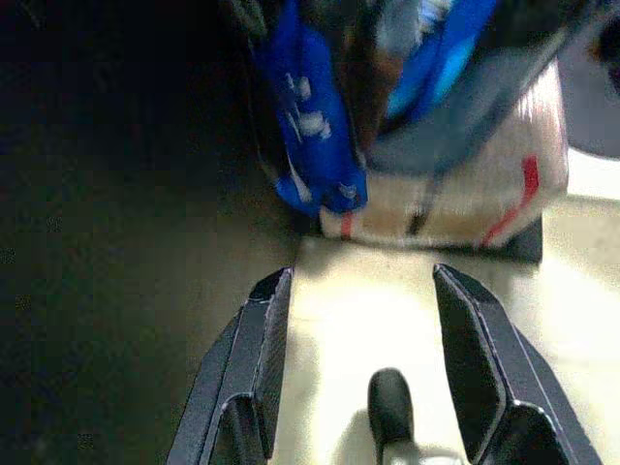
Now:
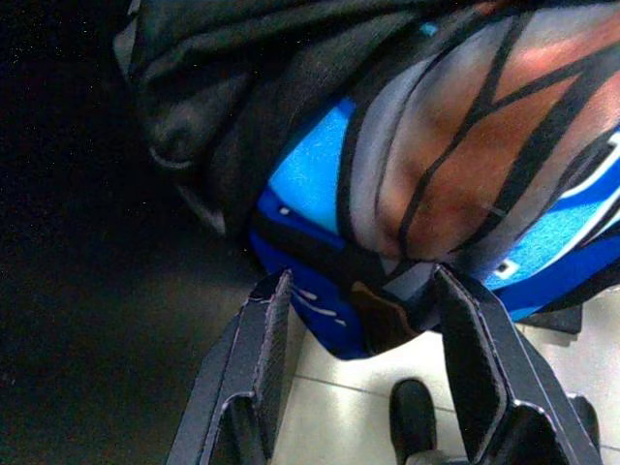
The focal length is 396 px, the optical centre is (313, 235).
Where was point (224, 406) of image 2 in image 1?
on the gripper
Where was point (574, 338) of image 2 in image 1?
[537, 267]
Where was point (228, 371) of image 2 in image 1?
on the gripper
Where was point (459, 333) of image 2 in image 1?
on the gripper
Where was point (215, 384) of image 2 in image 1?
on the gripper
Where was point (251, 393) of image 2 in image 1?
on the gripper
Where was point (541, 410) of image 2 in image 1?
on the gripper
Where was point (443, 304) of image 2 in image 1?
on the gripper
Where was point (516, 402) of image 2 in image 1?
on the gripper
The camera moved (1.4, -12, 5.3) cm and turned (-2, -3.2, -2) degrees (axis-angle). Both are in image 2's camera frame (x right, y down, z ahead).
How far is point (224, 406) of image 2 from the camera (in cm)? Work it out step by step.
Same point in image 1: it moves with the camera, so can't triangulate
Estimated depth ≈ 6.8 cm
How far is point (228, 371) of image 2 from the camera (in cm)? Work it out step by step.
Same point in image 1: it moves with the camera, so can't triangulate
Estimated depth ≈ 7.5 cm
